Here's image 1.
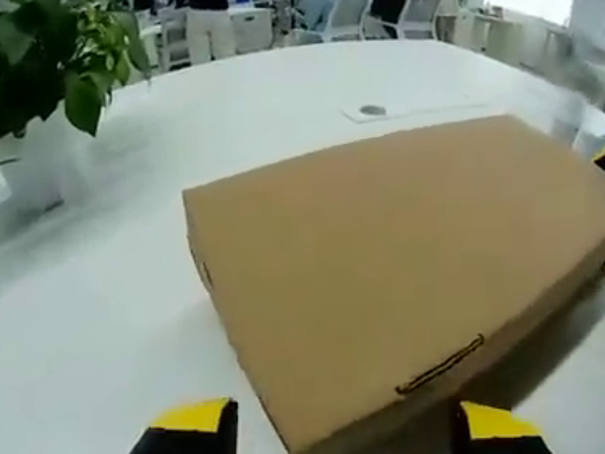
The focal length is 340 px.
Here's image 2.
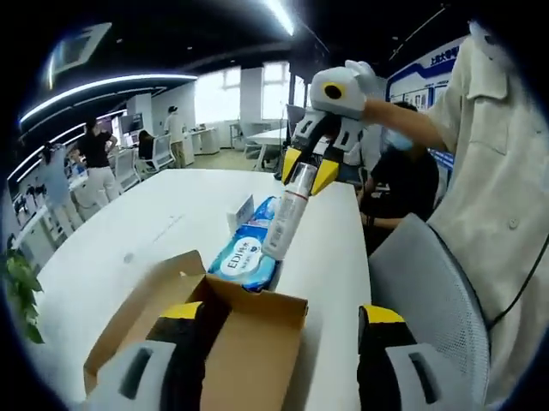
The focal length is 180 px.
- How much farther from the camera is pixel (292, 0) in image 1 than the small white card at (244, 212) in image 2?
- 199.8 cm
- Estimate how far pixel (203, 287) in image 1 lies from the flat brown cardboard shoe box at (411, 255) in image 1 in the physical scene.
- 18.0 cm
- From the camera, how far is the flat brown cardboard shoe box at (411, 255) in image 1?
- 13.0 cm
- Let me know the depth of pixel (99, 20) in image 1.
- 31.8 cm
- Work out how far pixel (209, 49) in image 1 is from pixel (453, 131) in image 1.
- 269.1 cm
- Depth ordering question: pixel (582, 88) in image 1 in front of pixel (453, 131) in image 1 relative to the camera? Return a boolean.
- false
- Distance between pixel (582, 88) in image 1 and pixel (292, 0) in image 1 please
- 240.9 cm
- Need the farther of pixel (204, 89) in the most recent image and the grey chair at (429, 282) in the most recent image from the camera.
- pixel (204, 89) in the most recent image
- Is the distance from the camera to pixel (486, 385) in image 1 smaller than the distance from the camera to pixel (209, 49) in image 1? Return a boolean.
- true
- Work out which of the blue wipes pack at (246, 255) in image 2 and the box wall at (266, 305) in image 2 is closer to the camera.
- the box wall
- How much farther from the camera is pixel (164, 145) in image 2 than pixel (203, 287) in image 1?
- 201.4 cm
